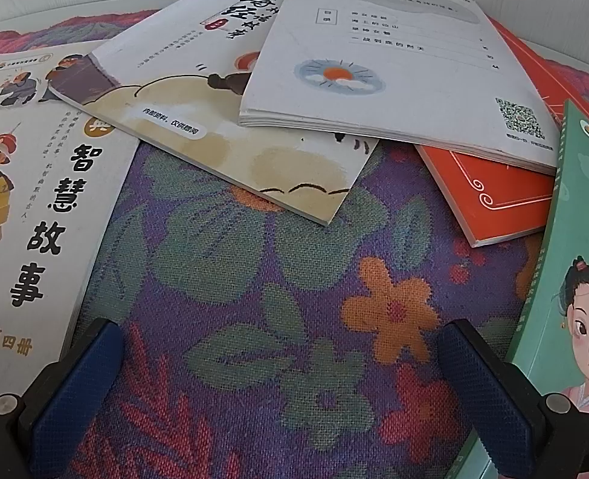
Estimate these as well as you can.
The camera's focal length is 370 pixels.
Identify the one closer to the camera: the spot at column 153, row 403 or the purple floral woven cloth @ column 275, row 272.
The spot at column 153, row 403.
